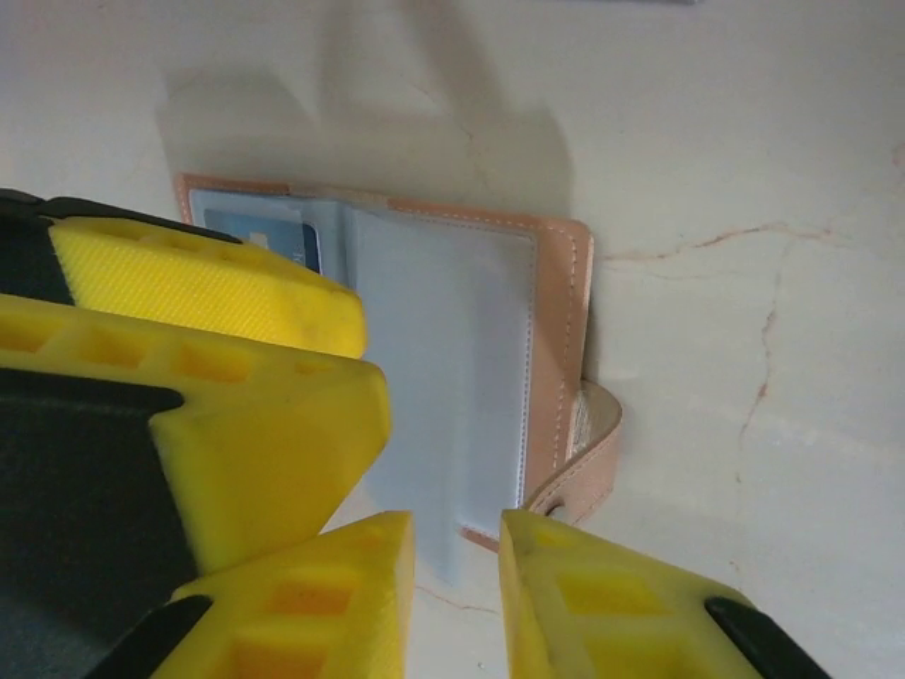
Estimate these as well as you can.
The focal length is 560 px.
[request] Does the card at pixel (276, 234) appear on the left or right relative to the tool tip?
[reply] left
[request] What two moves in the plane at right angles to the fingers would put the TCP in line with the grey leaf at pixel (453, 340) (millimeters)?
[reply] 1 mm to the left and 0 mm up
[request] How far back from the lens is the grey leaf at pixel (453, 340) (millimeters)?
[reply] roughly 160 mm
[request] How much up or down, in end-effector terms, separates the jaws' aim from the card at pixel (276, 234) (millimeters)?
[reply] 25 mm up
